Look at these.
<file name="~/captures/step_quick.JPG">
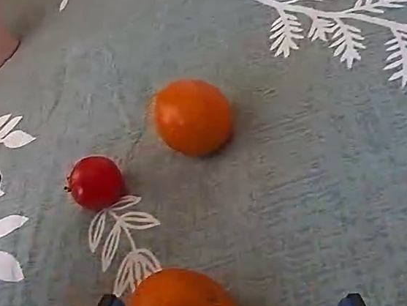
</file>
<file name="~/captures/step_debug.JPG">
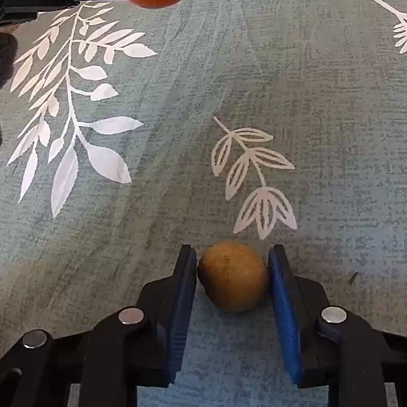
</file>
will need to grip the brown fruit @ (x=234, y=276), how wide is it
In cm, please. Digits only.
2.5
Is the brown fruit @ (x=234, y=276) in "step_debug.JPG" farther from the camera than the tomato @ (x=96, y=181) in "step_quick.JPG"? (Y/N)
N
